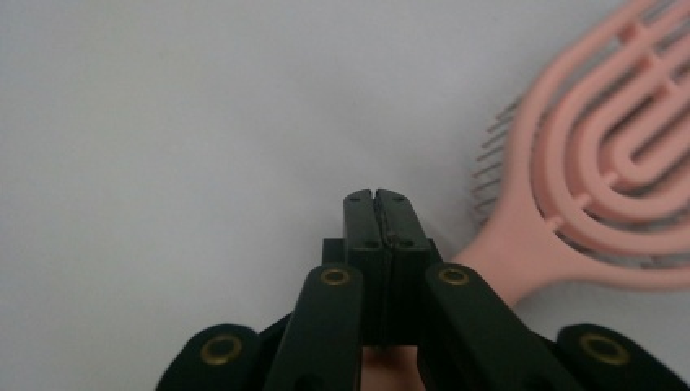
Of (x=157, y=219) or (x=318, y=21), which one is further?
(x=318, y=21)

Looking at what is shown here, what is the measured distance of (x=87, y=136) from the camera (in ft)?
0.429

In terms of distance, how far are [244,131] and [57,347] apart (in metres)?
0.091

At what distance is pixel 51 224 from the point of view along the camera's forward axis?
12.0 cm

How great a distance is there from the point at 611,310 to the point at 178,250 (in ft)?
0.479

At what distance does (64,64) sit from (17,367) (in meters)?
0.110

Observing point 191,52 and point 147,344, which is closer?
point 147,344

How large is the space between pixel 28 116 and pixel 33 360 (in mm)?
88

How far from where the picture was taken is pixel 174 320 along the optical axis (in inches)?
4.40

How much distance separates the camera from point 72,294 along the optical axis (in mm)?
113

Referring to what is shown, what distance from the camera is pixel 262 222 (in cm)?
12.2

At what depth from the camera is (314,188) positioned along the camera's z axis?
12.7 cm

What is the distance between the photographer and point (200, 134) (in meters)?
0.132

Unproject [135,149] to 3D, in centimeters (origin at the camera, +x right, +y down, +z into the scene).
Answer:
(-7.7, -1.7, 13.0)

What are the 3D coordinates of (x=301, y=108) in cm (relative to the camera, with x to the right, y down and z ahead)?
(-1.6, -3.4, 13.7)

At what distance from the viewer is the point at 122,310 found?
0.368ft
